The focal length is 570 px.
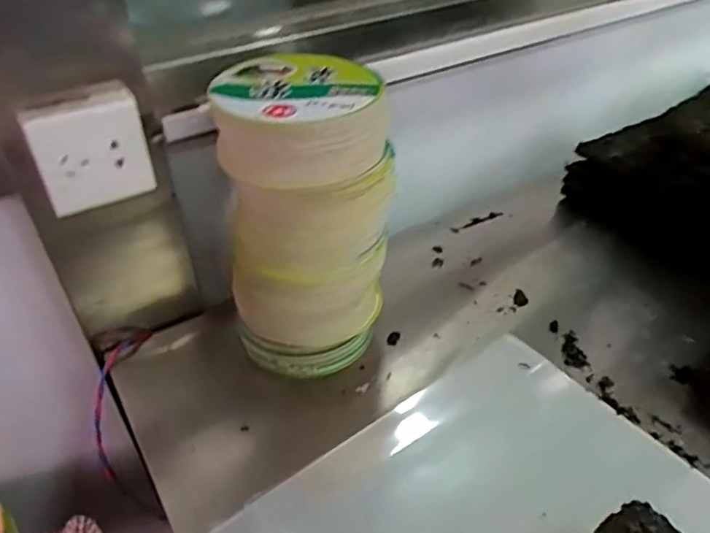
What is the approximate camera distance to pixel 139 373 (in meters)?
0.638

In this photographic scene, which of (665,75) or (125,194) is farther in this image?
(665,75)

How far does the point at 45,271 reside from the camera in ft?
1.761

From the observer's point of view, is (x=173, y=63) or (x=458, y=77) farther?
(x=458, y=77)

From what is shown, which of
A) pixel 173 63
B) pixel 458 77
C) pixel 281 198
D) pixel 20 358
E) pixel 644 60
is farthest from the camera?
pixel 644 60

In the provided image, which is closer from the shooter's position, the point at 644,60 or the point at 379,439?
the point at 379,439

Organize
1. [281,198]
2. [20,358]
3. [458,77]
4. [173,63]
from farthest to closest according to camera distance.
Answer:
[458,77]
[20,358]
[173,63]
[281,198]

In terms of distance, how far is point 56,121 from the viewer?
0.467m

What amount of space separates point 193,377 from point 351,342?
20.9 cm

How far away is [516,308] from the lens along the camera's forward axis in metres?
0.649

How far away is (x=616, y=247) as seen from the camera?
77.1cm

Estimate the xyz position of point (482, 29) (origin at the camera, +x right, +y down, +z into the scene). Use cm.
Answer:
(15.2, -28.1, 68.1)

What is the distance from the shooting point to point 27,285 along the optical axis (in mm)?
536

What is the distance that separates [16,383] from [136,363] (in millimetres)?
115

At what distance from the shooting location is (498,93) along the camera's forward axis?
762 mm

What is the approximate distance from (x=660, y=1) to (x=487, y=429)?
0.708 meters

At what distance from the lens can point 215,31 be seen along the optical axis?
572 mm

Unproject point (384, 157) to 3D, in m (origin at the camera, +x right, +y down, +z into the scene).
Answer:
(0.025, -0.092, 0.483)

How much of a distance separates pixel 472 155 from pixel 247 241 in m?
0.430

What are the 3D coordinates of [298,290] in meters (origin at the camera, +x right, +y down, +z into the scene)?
(-0.049, 0.021, 0.505)

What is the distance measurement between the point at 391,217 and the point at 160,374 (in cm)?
36.4

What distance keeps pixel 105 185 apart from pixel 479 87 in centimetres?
46.5

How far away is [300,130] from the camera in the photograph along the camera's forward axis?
0.423 meters
